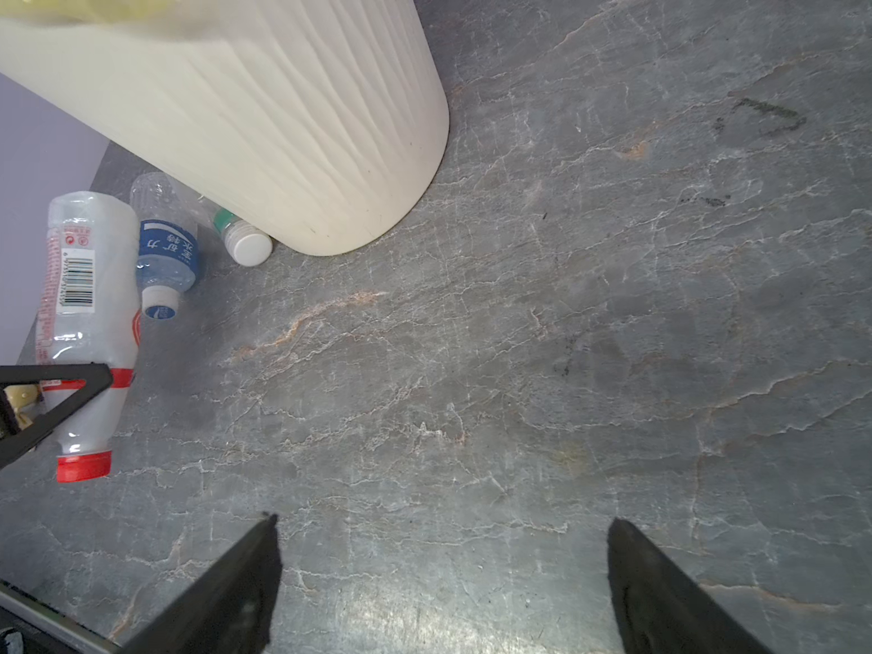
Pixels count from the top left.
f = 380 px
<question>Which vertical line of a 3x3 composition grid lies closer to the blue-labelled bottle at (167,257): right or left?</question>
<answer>left</answer>
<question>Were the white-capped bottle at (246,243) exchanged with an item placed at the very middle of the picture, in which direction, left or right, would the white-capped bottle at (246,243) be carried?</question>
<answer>right</answer>
